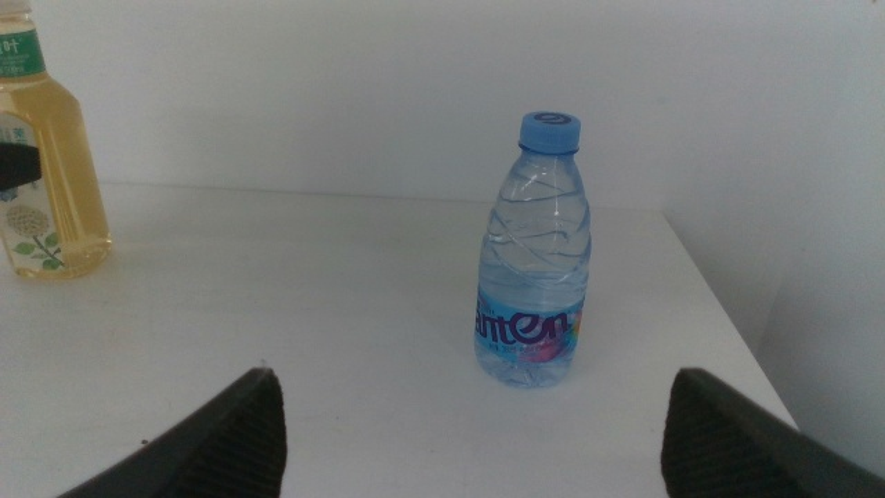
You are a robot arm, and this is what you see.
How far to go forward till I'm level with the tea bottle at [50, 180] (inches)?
Approximately 13.2 in.
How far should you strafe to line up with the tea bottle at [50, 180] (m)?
Roughly 0.287 m left for the tea bottle at [50, 180].
